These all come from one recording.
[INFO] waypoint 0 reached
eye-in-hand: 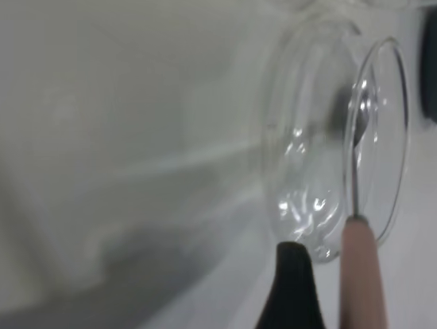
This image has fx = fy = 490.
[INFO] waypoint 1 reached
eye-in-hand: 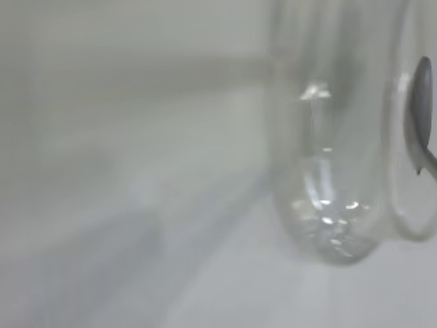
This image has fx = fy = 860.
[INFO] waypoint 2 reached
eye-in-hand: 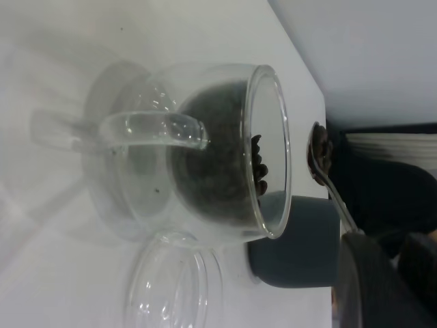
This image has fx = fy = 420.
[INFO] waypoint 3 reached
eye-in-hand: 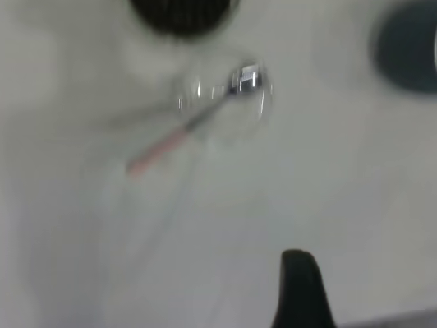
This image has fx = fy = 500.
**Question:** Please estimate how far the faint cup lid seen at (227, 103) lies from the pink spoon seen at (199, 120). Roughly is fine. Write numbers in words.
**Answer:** three centimetres

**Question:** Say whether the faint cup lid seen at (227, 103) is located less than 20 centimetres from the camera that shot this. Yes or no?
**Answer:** no

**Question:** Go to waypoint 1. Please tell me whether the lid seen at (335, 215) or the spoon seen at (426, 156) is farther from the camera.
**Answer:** the spoon

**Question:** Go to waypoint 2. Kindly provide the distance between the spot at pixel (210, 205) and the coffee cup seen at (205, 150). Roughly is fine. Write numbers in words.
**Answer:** three centimetres

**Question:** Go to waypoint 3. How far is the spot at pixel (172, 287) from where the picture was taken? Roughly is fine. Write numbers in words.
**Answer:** forty-eight centimetres

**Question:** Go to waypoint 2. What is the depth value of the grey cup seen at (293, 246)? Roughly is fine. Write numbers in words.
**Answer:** thirty-nine centimetres

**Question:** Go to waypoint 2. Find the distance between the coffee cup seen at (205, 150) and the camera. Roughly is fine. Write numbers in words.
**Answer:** nineteen centimetres

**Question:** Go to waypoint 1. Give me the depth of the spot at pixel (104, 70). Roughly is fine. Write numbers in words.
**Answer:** thirteen centimetres

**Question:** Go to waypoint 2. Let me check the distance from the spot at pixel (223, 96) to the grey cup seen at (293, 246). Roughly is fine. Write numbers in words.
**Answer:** twenty-two centimetres

